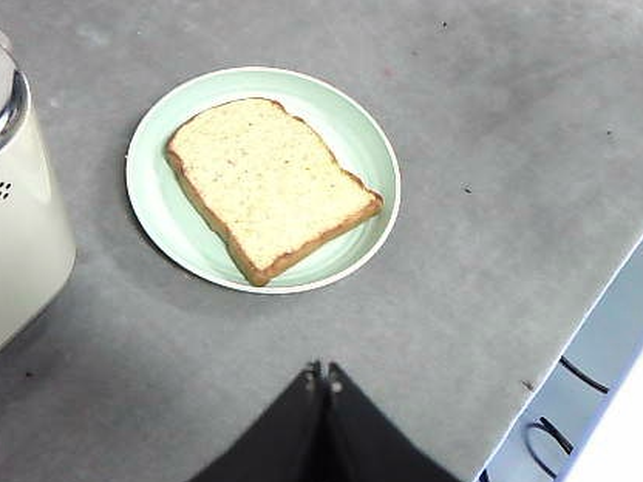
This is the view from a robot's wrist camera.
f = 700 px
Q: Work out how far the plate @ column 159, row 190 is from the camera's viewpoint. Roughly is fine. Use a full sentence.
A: In this image, the depth of the plate @ column 159, row 190 is roughly 52 cm.
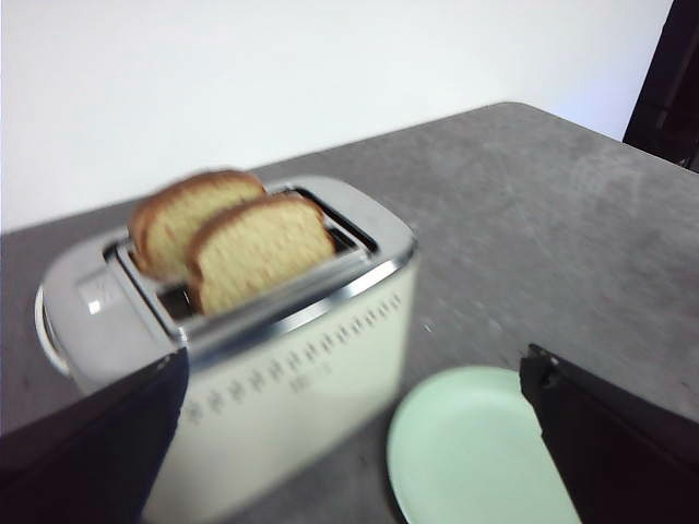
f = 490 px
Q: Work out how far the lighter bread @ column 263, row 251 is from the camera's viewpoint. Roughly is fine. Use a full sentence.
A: In this image, the depth of the lighter bread @ column 263, row 251 is roughly 33 cm.
